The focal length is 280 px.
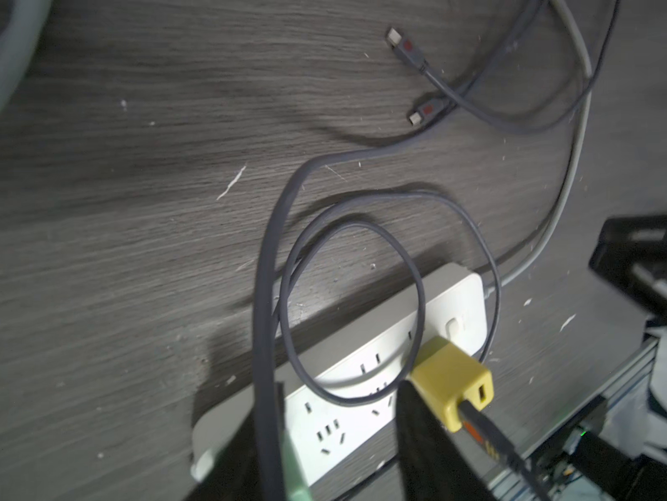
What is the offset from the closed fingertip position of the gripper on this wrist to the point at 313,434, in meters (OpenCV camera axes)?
(-0.013, 0.060, 0.081)

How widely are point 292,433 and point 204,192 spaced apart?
14.1cm

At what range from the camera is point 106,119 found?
125 millimetres

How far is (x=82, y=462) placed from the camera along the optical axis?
0.498ft

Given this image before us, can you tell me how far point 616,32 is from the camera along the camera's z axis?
0.286 metres

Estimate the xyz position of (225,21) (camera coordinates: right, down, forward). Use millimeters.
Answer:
(-54, -106, 136)

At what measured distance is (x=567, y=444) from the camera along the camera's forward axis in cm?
43.0

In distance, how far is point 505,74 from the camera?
22.6 centimetres

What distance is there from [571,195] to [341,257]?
0.294 metres

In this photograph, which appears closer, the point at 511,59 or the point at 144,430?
the point at 144,430

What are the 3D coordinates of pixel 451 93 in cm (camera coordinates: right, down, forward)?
(8.4, -10.5, 19.5)

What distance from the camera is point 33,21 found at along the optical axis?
0.108m

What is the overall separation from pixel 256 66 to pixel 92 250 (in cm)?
11.8

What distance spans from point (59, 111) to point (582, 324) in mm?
564

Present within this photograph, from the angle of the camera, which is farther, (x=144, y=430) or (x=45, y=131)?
(x=144, y=430)

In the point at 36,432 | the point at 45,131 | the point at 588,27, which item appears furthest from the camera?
the point at 588,27

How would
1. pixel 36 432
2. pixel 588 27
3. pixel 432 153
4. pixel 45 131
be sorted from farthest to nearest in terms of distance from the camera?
pixel 588 27 → pixel 432 153 → pixel 36 432 → pixel 45 131

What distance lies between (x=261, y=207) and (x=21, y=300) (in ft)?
0.371

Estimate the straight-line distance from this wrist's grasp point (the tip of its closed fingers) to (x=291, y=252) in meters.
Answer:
0.094

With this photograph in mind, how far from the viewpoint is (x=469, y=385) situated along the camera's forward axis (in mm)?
171

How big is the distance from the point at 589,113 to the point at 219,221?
38.6 cm

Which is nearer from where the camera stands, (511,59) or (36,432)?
(36,432)

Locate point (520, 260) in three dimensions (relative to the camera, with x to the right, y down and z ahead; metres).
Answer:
(0.197, 0.010, 0.293)

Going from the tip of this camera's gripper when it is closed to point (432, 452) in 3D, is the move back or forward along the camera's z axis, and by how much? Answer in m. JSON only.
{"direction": "back", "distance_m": 0.032}

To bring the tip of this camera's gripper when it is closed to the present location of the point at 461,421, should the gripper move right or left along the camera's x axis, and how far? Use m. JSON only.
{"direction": "right", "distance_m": 0.076}

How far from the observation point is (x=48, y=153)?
119 mm

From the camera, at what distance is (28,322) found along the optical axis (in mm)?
129
